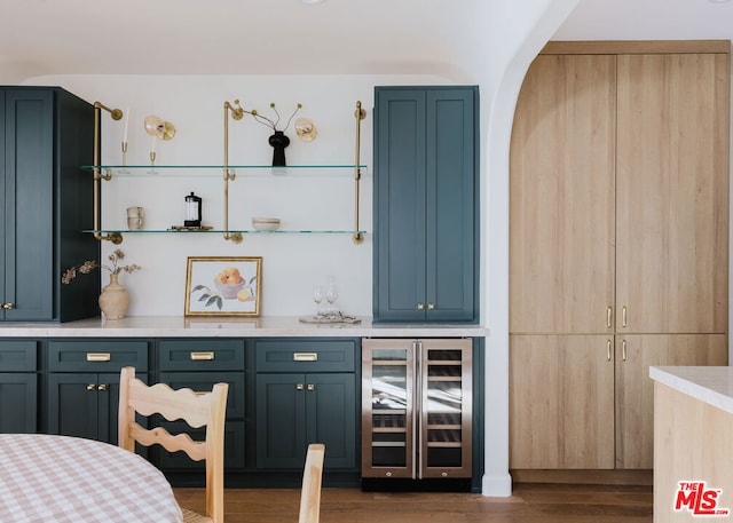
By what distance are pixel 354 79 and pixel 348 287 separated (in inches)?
55.6

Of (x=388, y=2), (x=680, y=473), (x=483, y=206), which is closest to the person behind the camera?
(x=680, y=473)

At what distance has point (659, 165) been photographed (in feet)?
10.3

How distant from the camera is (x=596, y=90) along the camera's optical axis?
10.3 ft

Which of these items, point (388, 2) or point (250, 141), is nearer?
point (388, 2)

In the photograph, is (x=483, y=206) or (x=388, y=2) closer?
(x=388, y=2)

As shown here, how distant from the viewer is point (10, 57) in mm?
3393

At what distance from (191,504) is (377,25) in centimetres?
279

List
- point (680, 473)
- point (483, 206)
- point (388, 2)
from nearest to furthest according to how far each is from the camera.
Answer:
1. point (680, 473)
2. point (388, 2)
3. point (483, 206)

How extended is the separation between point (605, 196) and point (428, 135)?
1.09 metres

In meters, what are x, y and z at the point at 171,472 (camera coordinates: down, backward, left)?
(1.22, -3.11, 1.13)

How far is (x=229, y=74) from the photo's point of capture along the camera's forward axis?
3.66m

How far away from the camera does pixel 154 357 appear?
3076 millimetres

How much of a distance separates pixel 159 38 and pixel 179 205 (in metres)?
1.08

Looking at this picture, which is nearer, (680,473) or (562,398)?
(680,473)

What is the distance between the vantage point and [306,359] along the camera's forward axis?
3076 millimetres

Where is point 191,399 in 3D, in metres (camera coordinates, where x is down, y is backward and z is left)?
(0.43, -1.68, 0.55)

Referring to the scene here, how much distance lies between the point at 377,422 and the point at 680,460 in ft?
5.08

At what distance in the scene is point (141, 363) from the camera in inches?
120

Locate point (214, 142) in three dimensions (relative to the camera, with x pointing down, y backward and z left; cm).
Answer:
(-81, -368, 104)

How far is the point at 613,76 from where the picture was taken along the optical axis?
10.3 ft

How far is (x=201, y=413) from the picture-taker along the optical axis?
1648 millimetres

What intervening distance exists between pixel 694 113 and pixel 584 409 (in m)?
1.84
